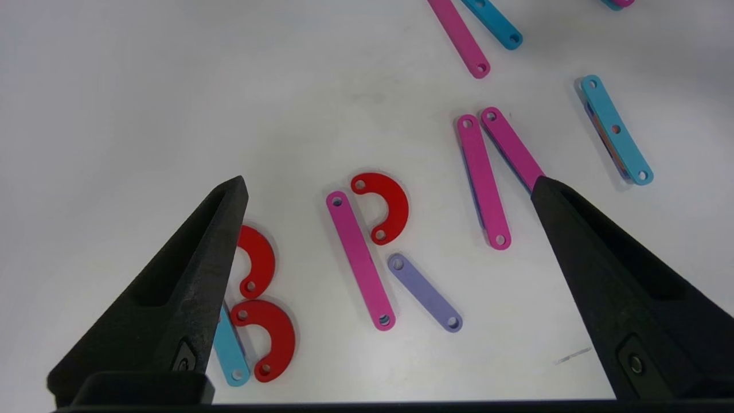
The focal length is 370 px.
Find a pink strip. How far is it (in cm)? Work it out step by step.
Pixel: (337, 202)
Endpoints: (334, 192), (387, 329)
Apparent size = sqrt((387 - 334)^2 + (329 - 192)^2) = 147 px
Physical size ≈ 13.0 cm
Distance = focal length * physical size / apparent size = 370 * 13.0 / 147 = 32.7 cm
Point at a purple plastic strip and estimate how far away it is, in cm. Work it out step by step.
Pixel: (403, 270)
Endpoints: (390, 256), (459, 329)
Apparent size = sqrt((459 - 390)^2 + (329 - 256)^2) = 100 px
Physical size ≈ 9.0 cm
Distance = focal length * physical size / apparent size = 370 * 9.0 / 100 = 33.3 cm
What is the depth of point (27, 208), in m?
0.334
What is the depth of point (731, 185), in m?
0.362
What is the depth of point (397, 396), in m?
0.322
